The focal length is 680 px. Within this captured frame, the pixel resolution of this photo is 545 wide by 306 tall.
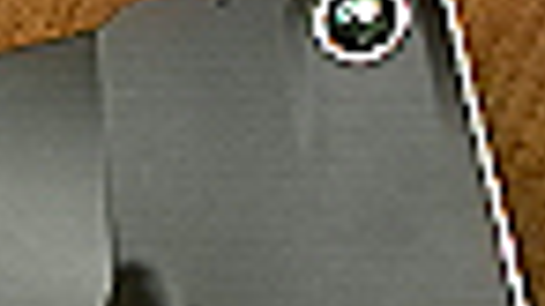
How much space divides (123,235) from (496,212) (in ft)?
0.701

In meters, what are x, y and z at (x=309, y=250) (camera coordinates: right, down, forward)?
(0.021, 0.056, 0.395)

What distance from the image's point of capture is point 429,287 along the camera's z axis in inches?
15.10

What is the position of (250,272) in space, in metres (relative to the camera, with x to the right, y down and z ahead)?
(-0.013, 0.070, 0.394)

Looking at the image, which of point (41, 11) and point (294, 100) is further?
point (41, 11)

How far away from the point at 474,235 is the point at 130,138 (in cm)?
21.1

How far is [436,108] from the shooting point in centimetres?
40.9

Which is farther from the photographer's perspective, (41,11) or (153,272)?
(41,11)

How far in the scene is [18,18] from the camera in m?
0.744

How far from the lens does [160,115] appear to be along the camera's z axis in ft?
1.408

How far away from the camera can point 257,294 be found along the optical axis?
391 mm

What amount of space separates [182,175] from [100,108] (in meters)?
0.076

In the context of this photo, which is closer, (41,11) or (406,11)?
(406,11)

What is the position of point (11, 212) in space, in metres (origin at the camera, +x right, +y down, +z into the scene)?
(-0.189, 0.043, 0.468)

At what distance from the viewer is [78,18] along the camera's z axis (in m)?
0.735

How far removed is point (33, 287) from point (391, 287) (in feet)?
0.780

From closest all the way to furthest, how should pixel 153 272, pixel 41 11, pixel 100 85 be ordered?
pixel 153 272 → pixel 100 85 → pixel 41 11

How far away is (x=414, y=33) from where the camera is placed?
419 mm

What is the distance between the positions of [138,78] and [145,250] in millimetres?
115

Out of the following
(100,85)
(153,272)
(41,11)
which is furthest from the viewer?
(41,11)

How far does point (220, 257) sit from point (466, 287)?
0.446 ft

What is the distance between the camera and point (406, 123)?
0.408m

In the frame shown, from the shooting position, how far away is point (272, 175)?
1.341ft
